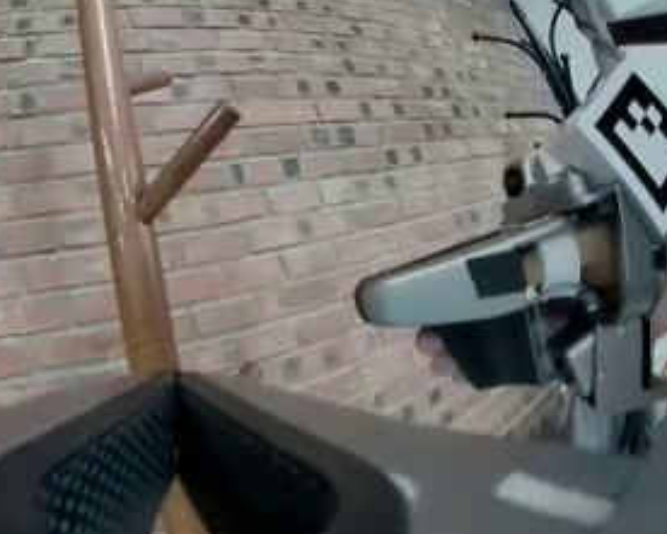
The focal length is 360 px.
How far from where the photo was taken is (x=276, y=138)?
673mm

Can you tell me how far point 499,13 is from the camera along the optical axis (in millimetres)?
1514

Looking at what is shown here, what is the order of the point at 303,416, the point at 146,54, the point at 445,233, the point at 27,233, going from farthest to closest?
the point at 445,233, the point at 146,54, the point at 27,233, the point at 303,416

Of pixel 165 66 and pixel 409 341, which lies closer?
pixel 165 66

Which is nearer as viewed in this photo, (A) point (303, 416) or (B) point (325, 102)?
(A) point (303, 416)

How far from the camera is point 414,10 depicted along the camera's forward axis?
42.11 inches

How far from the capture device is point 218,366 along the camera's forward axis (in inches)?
22.08

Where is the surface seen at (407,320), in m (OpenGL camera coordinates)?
(0.035, -0.025, -0.185)

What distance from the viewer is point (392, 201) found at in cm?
83.1

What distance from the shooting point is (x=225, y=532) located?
3.76 inches

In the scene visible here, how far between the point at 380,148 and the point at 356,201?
0.529 ft

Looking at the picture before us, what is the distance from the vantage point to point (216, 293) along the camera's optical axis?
1.868 feet

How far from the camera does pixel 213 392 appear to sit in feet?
0.32

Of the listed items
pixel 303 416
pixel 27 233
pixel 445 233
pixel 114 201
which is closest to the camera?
pixel 303 416

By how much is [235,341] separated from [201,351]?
0.192ft

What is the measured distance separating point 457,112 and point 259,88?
2.135ft

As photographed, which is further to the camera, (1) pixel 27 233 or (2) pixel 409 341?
(2) pixel 409 341

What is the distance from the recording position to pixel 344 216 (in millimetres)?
744

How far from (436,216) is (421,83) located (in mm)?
383

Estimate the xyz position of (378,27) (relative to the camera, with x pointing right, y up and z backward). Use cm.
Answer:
(16.9, 64.7, -93.4)

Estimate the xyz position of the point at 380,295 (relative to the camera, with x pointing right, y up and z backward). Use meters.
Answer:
(0.023, -0.014, -0.186)

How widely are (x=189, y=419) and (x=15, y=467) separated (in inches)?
2.30

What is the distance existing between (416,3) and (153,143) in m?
1.06
